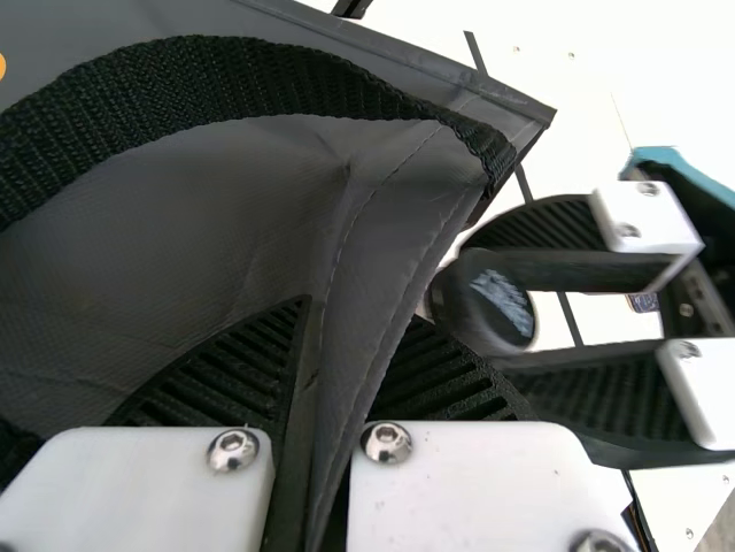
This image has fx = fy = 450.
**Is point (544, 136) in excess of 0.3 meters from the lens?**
Yep

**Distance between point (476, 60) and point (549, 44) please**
~0.181 meters

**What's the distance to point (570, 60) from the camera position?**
~0.671 meters

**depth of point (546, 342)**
~0.495 meters

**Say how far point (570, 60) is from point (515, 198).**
~0.303 meters

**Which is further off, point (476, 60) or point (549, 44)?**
Point (549, 44)

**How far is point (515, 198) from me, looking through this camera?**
~0.526 meters

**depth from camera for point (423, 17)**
~0.510 meters

